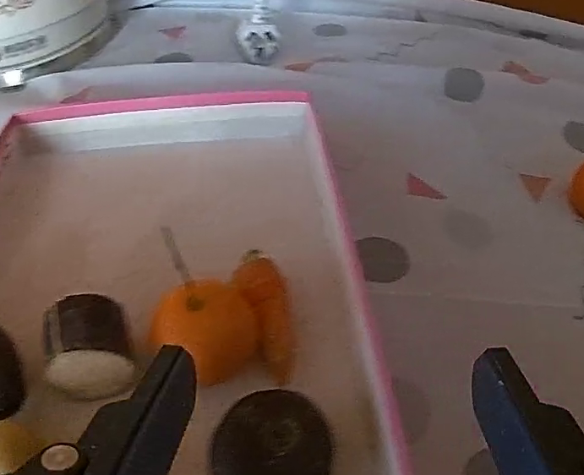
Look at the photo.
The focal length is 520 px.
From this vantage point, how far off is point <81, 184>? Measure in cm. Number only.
27.4
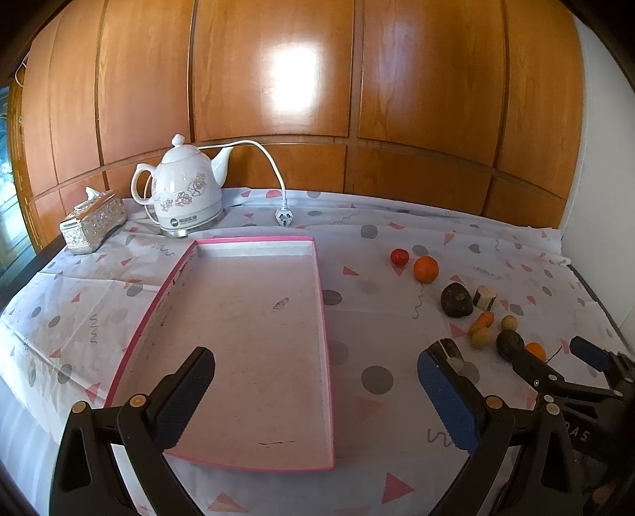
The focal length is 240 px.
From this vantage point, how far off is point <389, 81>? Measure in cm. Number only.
37.7
